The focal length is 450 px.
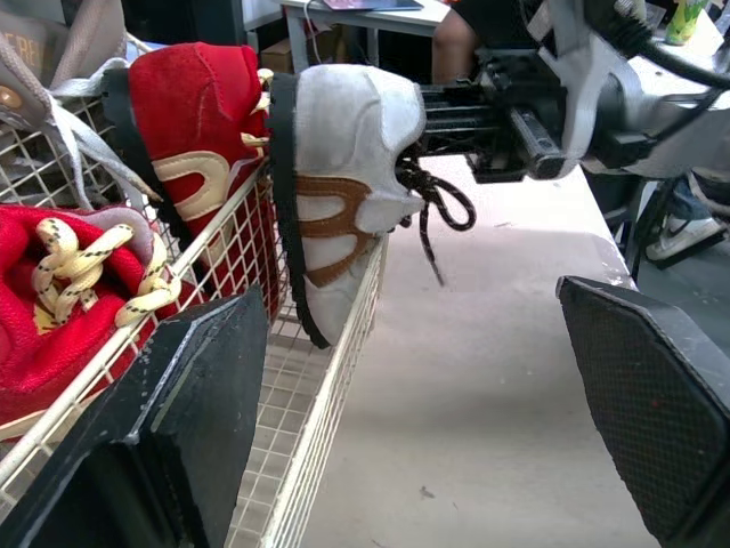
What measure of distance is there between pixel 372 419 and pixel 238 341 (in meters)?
0.208

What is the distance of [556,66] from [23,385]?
9.09 inches

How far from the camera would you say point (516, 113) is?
0.197 metres

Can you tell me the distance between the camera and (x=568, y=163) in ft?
0.665

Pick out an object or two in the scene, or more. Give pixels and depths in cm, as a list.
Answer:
- grey shoe (341, 171): 18.7 cm

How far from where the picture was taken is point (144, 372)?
0.064 meters

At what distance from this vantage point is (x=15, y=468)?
0.356 feet

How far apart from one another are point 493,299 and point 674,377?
304mm

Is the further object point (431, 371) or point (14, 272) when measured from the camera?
point (431, 371)

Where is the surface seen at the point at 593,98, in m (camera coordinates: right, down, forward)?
(0.098, -0.074, 0.194)

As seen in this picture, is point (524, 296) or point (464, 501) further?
point (524, 296)

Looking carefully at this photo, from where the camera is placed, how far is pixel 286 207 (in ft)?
0.648

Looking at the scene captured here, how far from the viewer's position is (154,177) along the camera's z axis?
197 mm

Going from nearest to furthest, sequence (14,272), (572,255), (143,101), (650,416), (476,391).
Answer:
(650,416)
(14,272)
(143,101)
(476,391)
(572,255)

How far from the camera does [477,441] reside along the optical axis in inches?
10.48

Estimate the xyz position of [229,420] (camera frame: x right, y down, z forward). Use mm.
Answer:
(-23, 26, 75)

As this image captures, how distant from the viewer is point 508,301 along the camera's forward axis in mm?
362

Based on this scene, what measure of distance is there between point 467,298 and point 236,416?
0.989 feet
